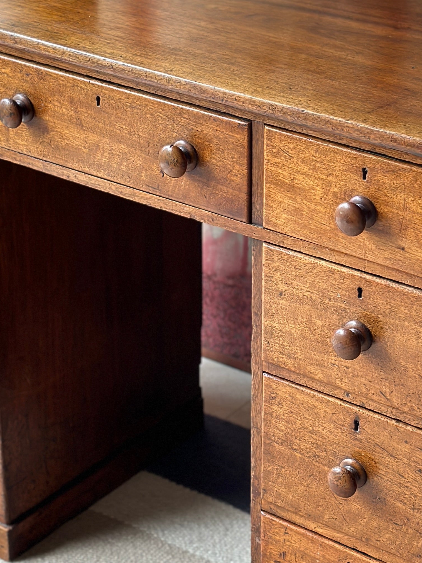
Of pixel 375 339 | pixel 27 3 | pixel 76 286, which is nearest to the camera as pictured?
pixel 375 339

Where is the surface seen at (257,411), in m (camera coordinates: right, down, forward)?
(0.06, 0.16, 1.50)

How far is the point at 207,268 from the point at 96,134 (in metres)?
0.91

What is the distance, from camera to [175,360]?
219 centimetres

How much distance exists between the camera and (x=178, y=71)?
1.38 meters

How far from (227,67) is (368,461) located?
19.3 inches

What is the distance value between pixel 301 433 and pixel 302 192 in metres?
0.31

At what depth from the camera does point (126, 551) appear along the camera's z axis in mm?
1948

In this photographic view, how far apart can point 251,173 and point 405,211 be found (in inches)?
8.0

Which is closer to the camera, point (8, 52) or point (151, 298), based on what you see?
point (8, 52)

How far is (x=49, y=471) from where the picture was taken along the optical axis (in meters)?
1.96

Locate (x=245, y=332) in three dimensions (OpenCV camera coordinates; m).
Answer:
(0.07, 0.10, 2.38)

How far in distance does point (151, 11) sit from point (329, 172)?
43cm

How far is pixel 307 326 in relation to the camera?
140 centimetres

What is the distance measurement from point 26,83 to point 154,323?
673mm

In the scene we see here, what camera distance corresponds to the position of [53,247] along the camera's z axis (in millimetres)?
1851

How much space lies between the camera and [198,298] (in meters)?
2.21

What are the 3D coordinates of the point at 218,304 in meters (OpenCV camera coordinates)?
(0.01, 0.05, 2.39)

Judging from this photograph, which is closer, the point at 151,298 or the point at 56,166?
the point at 56,166

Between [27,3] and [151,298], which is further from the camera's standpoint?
[151,298]

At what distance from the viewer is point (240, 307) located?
2.36 metres

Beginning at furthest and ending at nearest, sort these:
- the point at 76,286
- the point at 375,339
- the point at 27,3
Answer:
the point at 76,286, the point at 27,3, the point at 375,339

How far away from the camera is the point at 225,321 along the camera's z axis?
7.87 ft
